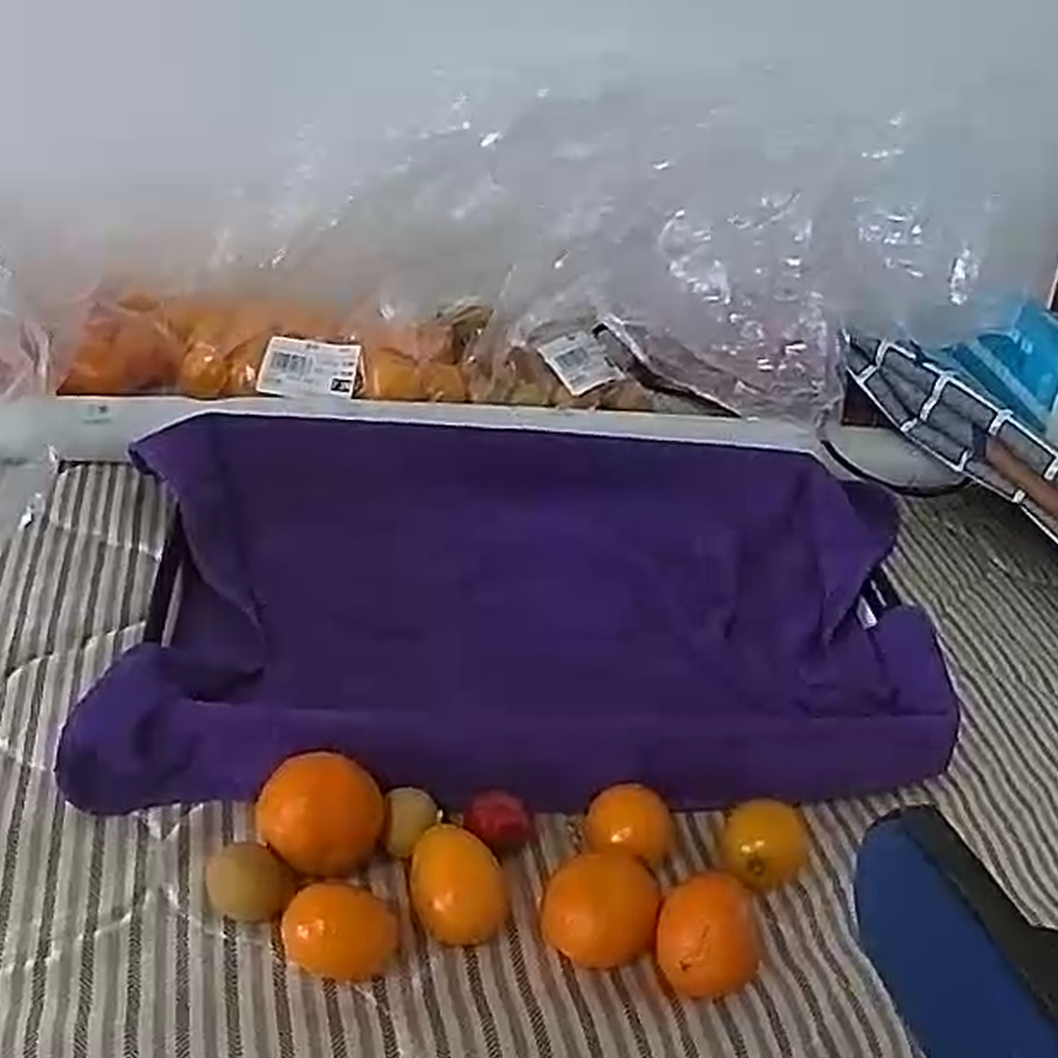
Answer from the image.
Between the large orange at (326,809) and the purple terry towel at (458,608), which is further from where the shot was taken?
the purple terry towel
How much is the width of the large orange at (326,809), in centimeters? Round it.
4 cm
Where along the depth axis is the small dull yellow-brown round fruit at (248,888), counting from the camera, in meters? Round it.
0.33 m
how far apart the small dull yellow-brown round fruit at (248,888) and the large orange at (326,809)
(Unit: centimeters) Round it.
4 cm
